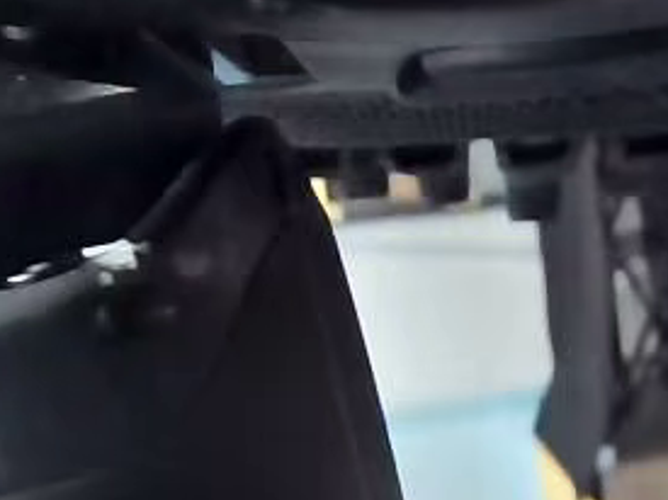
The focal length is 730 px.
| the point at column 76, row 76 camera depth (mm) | 70 |
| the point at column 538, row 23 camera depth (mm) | 63 |
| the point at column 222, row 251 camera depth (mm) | 62 |
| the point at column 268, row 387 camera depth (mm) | 64 |
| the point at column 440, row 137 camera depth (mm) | 90 |
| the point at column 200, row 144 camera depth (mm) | 72 |
